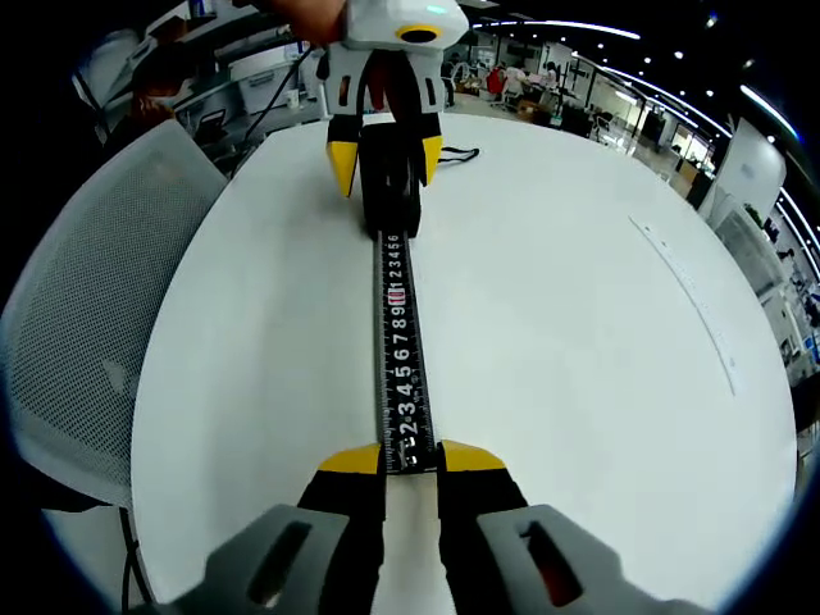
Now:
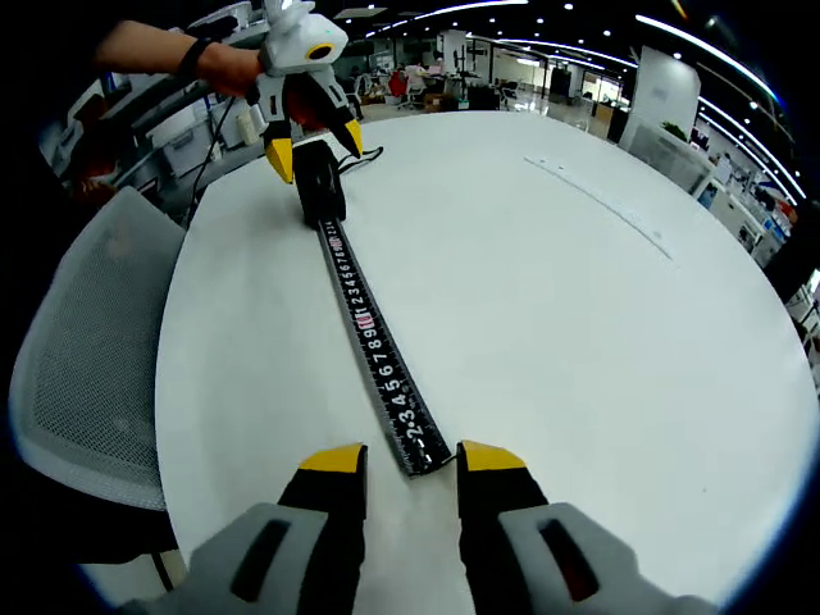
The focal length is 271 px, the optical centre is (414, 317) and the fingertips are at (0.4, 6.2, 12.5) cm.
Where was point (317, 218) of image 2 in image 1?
[377, 228]
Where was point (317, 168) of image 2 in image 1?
[389, 167]
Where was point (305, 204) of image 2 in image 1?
[366, 204]
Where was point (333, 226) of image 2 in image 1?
[398, 241]
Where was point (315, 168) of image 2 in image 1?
[387, 167]
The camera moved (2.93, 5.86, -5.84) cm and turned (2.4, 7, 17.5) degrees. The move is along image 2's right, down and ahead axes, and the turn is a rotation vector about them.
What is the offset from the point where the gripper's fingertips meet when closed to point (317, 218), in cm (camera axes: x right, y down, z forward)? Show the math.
In image 1: (377, 228)
Lens distortion: too large to triangulate
Estimated depth: about 26.2 cm
Right of the camera: about -10.4 cm
Down from the camera: about -10.6 cm
Offset = (right, down, depth) - fingertips = (-10.4, -10.6, 26.2) - (0.4, 6.2, 12.5) = (-10.8, -16.8, 13.7) cm
Is that point where the fingertips would close? no
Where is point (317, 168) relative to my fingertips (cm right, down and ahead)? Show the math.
In image 1: (389, 167)
Lens distortion: too large to triangulate
Estimated depth: about 23.5 cm
Right of the camera: about -10.0 cm
Down from the camera: about -15.3 cm
Offset = (right, down, depth) - fingertips = (-10.0, -15.3, 23.5) - (0.4, 6.2, 12.5) = (-10.4, -21.5, 11.0) cm
Is that point where the fingertips would close? no
